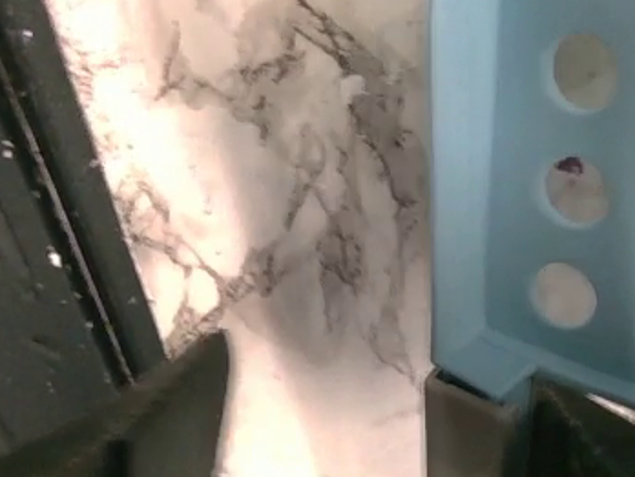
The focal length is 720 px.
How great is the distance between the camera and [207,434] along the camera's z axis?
13.6 centimetres

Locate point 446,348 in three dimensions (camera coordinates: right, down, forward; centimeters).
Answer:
(2.1, 1.8, 11.4)

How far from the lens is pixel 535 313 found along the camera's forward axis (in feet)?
0.366

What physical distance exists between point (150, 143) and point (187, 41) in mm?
31

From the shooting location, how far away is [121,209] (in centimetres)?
21.4

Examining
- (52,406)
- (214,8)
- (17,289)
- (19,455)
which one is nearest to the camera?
(19,455)

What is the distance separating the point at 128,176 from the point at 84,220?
19mm

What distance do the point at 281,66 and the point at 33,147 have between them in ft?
0.232

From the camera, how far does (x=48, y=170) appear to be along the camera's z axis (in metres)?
0.206

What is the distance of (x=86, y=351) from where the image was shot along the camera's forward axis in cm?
23.9

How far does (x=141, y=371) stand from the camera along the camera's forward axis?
24.6cm

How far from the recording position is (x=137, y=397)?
0.368 ft

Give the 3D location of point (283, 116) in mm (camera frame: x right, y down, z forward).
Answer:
(-9, -34, 204)

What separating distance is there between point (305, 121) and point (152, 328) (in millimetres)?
86

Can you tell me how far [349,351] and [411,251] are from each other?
1.77 inches

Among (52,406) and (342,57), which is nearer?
(342,57)

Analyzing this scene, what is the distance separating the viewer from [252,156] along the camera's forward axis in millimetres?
210

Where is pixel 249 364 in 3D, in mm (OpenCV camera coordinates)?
(-23, 44, 250)

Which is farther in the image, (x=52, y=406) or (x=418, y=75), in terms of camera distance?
(x=52, y=406)

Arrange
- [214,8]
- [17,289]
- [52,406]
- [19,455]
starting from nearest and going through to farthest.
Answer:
[19,455] < [214,8] < [17,289] < [52,406]

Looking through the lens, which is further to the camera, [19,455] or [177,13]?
[177,13]

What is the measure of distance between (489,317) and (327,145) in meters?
0.106

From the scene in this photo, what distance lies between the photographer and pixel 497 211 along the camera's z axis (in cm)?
10.8
